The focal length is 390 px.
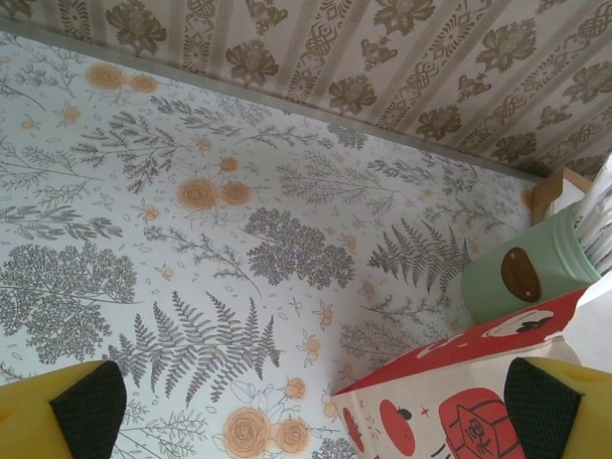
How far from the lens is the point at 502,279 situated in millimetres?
421

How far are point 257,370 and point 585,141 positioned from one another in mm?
597

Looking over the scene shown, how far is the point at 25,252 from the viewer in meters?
0.340

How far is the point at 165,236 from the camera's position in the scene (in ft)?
1.275

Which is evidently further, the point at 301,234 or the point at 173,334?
the point at 301,234

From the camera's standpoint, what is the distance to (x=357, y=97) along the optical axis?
54.8 cm

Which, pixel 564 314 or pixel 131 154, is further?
pixel 131 154

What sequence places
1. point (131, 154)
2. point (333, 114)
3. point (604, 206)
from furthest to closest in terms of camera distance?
point (333, 114), point (131, 154), point (604, 206)

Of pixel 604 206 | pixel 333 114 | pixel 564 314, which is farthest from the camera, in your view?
pixel 333 114

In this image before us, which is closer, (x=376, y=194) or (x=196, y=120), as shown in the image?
(x=196, y=120)

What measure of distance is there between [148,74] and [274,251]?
266 millimetres

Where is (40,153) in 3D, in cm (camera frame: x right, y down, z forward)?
(-26.2, -7.5, 38.5)

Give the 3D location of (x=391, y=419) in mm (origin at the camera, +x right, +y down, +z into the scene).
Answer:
(60, 135, 275)

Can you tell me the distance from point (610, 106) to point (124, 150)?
24.92 inches

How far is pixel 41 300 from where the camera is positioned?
0.327 m

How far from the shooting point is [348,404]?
336 mm

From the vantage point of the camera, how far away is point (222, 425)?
13.00 inches

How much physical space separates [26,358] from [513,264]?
1.501ft

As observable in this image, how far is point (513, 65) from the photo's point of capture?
1.614ft

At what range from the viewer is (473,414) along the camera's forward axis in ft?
0.652

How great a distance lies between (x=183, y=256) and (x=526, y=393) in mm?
345

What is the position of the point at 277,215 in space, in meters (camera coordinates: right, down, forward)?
(-0.032, -0.015, 0.442)

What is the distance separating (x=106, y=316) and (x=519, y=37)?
535 mm
